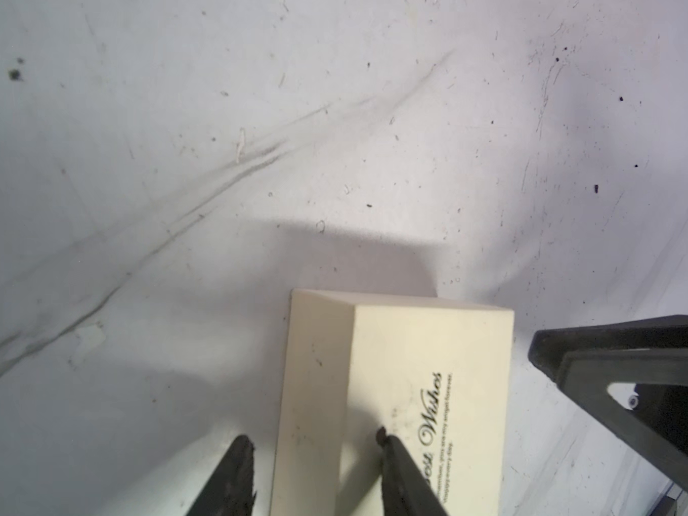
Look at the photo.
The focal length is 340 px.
Operator: Is the box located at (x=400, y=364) located on the left relative to the gripper in this image? Reply YES or NO.
Robot: NO.
